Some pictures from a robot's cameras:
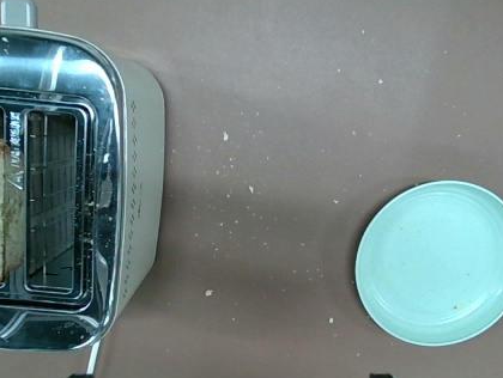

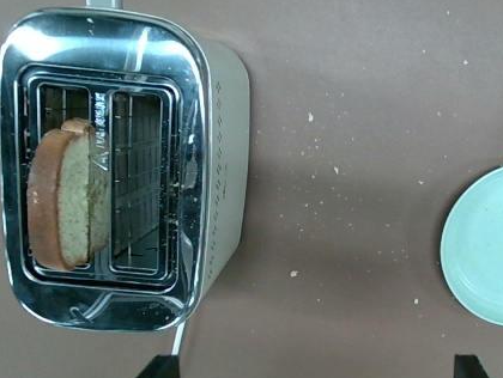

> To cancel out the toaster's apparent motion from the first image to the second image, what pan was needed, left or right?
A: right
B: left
A
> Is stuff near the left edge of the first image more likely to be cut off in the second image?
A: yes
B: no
B
